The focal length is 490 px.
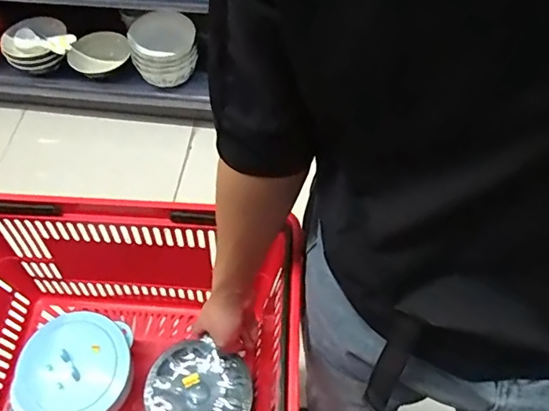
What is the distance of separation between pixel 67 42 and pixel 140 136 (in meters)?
0.731

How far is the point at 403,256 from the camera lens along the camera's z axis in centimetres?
37.4

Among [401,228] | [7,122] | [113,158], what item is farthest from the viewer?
[113,158]

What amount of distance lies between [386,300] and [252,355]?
36.1 centimetres

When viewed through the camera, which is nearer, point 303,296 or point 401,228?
point 401,228

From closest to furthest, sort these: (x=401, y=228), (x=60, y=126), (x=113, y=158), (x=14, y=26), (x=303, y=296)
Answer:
1. (x=401, y=228)
2. (x=303, y=296)
3. (x=14, y=26)
4. (x=60, y=126)
5. (x=113, y=158)

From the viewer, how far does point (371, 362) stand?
1.519ft

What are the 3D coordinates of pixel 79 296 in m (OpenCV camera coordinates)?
(-0.323, 0.150, 0.777)

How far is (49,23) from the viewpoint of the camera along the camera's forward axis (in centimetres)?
142.5

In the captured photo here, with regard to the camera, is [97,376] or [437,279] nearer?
[437,279]

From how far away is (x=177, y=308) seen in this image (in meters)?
0.779

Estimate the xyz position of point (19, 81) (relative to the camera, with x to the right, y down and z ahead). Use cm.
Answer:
(-79.7, -38.7, 144.8)

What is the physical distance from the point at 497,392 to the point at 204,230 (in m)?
0.359

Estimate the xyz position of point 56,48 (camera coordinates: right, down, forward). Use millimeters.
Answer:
(-645, -463, 1380)

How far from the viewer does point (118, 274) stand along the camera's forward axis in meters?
0.709

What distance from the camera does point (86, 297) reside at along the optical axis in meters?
0.776

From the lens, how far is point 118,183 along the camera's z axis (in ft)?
6.638

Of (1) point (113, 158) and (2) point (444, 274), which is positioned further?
(1) point (113, 158)

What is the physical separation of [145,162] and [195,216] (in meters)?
1.581

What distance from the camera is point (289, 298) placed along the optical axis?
546 mm

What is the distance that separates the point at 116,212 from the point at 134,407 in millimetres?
308

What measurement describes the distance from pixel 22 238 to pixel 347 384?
473 mm

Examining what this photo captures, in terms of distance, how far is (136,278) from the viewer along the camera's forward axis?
2.351 ft
